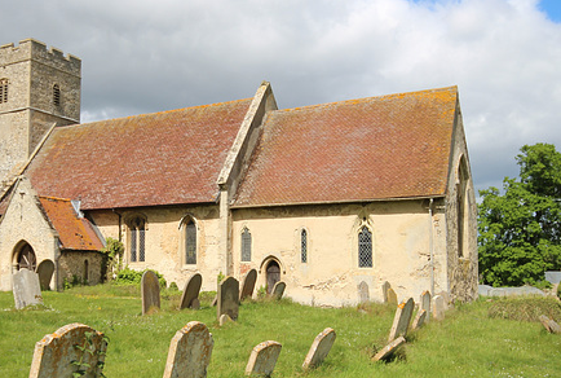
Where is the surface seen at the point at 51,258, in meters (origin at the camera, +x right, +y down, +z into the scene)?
(-8.75, 2.63, 20.92)

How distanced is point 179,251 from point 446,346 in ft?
45.2

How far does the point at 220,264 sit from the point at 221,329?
1027 cm

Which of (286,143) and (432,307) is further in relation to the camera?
(286,143)

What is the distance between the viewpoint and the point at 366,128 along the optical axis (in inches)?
942

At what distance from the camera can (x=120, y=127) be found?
2890cm

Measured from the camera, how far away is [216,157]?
24.1m

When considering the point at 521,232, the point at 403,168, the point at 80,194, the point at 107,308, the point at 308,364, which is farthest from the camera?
the point at 521,232

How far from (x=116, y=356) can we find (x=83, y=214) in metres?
16.8

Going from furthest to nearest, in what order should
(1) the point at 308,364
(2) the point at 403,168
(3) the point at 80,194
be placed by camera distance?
(3) the point at 80,194, (2) the point at 403,168, (1) the point at 308,364

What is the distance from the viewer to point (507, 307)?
17557mm

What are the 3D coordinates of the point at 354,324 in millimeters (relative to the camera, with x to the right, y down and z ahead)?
(1764, 3231, 13646)

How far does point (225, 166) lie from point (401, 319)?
12.9 m

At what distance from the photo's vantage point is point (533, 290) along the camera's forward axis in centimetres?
2795

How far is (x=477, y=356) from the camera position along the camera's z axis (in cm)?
1052

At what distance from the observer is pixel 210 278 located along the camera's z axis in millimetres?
22275

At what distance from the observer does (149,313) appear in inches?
533

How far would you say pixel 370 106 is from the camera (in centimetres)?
2505

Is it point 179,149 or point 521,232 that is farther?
point 521,232

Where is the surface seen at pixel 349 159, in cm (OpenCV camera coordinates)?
(266, -112, 2253)

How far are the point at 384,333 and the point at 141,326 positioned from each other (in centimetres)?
501

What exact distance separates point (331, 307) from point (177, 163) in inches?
391

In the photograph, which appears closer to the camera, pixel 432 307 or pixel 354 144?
pixel 432 307
